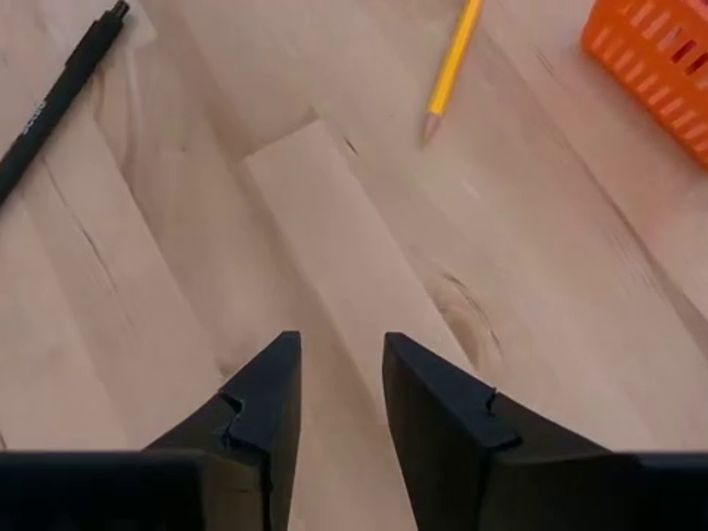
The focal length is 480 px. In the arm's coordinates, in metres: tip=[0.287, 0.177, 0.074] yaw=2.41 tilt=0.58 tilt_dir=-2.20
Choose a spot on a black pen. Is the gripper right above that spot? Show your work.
Black pen: at (33, 134)
Spot straight below the gripper: (343, 361)
Error right in the picture ≈ -0.140 m
Error up in the picture ≈ 0.102 m
Picture right, in the arm's axes = (cos(yaw), sin(yaw)) = (cos(2.41), sin(2.41)) = (-0.744, 0.668)
Picture up, in the arm's axes = (-sin(yaw), cos(yaw)) = (-0.668, -0.744)
Move = error right × picture right + error up × picture up = -0.140 × (-0.744, 0.668) + 0.102 × (-0.668, -0.744) = (0.036, -0.169) m
New position = tip + move = (0.287, 0.177) + (0.036, -0.169) = (0.323, 0.008) m
Length of the move = √(0.036² + (-0.169)²) = 0.173 m
Lined up (within 0.02 m)? 0.173 ≥ 0.02, so no
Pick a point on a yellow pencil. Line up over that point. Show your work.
Yellow pencil: at (453, 67)
Spot straight below the gripper: (343, 361)
Error right in the picture ≈ 0.053 m
Error up in the picture ≈ 0.132 m
Picture right, in the arm's axes = (cos(yaw), sin(yaw)) = (cos(2.41), sin(2.41)) = (-0.744, 0.668)
Picture up, in the arm's axes = (-sin(yaw), cos(yaw)) = (-0.668, -0.744)
Move = error right × picture right + error up × picture up = 0.053 × (-0.744, 0.668) + 0.132 × (-0.668, -0.744) = (-0.128, -0.063) m
New position = tip + move = (0.287, 0.177) + (-0.128, -0.063) = (0.159, 0.114) m
Length of the move = √((-0.128)² + (-0.063)²) = 0.143 m
Lined up before the move (within 0.02 m)? 0.143 ≥ 0.02, so no
